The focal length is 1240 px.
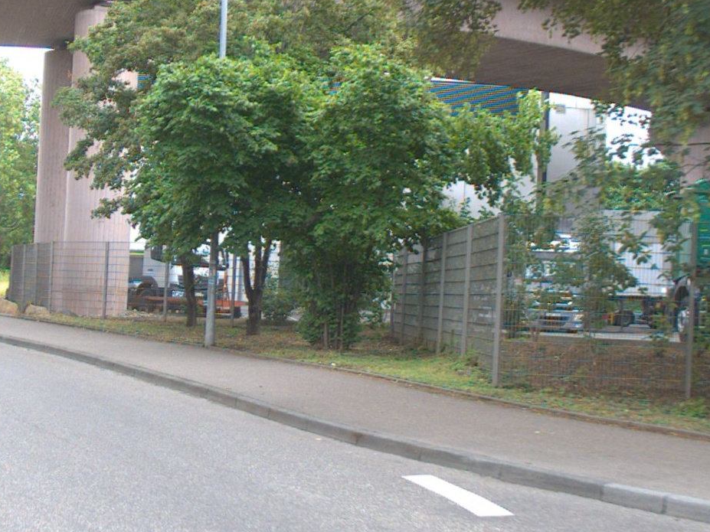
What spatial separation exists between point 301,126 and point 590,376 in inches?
280

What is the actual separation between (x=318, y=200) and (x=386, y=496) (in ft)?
47.7

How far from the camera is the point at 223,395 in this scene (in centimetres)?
1452

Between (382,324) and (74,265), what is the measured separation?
46.7 feet

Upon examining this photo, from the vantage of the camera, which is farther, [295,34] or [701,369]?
[295,34]

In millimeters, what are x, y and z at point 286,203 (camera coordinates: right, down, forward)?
(-1233, -1052, 22056)

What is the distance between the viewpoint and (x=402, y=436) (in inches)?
426

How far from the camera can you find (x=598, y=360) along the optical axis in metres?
17.6

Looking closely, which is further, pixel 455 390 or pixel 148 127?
pixel 148 127

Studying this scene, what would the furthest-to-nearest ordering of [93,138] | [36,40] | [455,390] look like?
[36,40] → [93,138] → [455,390]

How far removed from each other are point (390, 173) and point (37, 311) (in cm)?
1600

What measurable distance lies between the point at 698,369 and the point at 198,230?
30.7 feet

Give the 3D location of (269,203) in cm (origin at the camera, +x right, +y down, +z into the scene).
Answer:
(-152, -105, 2198)

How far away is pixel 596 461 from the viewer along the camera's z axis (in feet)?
31.9

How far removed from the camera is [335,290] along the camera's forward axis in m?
23.3

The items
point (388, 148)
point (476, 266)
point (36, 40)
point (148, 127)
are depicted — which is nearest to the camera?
point (476, 266)

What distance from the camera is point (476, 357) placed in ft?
60.2

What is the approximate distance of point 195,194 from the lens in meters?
21.6

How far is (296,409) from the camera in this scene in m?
13.0

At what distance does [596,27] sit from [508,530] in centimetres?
1255

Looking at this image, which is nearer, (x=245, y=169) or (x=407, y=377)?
(x=407, y=377)

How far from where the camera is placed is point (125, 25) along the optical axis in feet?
84.6

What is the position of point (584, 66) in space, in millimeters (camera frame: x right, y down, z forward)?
(9021, -7548, 50271)
